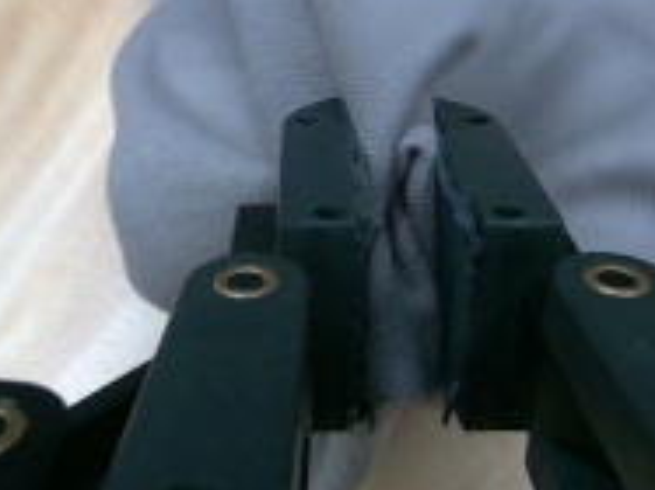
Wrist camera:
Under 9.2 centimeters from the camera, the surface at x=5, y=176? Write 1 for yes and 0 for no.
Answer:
0
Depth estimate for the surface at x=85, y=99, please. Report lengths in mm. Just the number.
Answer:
191
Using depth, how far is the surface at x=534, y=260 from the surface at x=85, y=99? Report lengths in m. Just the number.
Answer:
0.143
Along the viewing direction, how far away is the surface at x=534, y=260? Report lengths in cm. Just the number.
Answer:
8.2
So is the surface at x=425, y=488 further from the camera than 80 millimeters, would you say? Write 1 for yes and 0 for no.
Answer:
1
